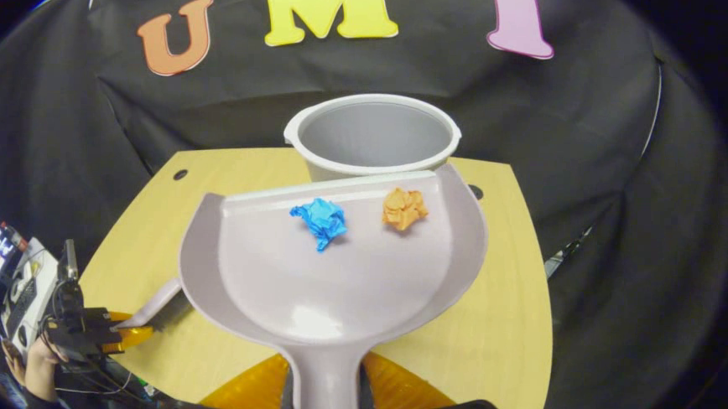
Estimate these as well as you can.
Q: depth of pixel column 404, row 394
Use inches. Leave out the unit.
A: 3.1
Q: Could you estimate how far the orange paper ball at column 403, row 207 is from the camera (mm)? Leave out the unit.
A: 184
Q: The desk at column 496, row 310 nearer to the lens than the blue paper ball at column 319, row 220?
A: No.
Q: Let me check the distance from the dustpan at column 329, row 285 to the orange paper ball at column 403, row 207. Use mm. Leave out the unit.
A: 77
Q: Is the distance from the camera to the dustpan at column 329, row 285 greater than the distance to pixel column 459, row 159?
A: No.
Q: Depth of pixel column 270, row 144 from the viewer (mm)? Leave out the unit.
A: 804
